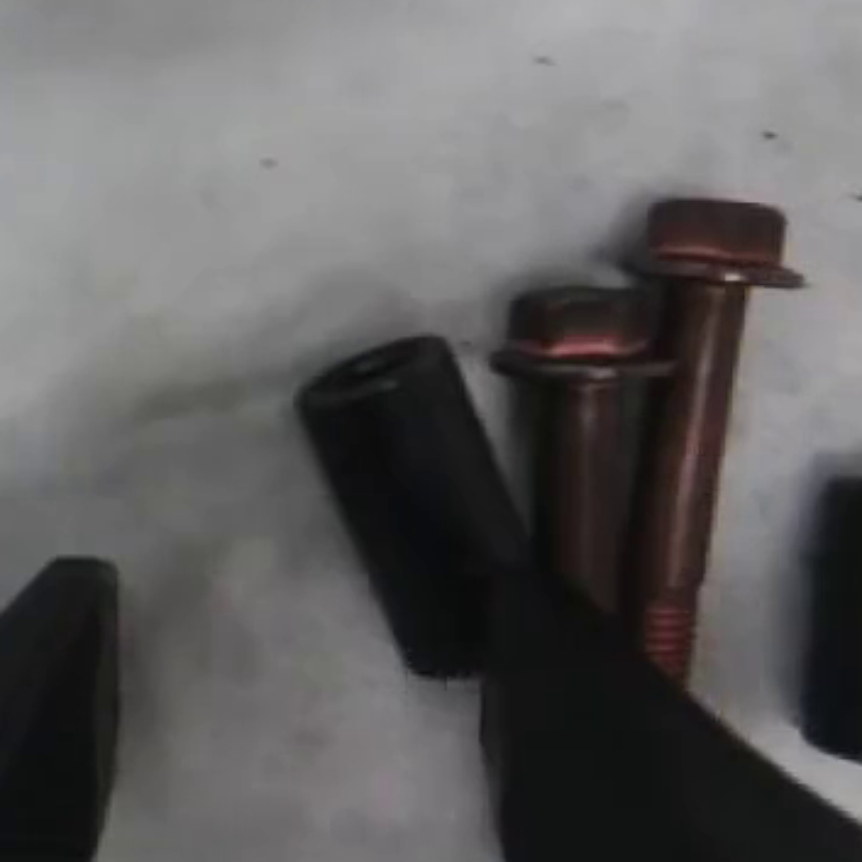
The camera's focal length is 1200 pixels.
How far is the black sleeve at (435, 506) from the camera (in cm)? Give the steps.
Physical span ≈ 1.8 cm
Edges: (352, 541), (501, 479)
Span in the image = √((501 − 352)² + (541 − 479)²) = 161 px
Depth = focal length × physical span / span in the image = 1200 × 1.8 / 161 = 13.4 cm
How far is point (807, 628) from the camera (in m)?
0.159
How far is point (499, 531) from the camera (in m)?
0.130
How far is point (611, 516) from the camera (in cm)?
14.2
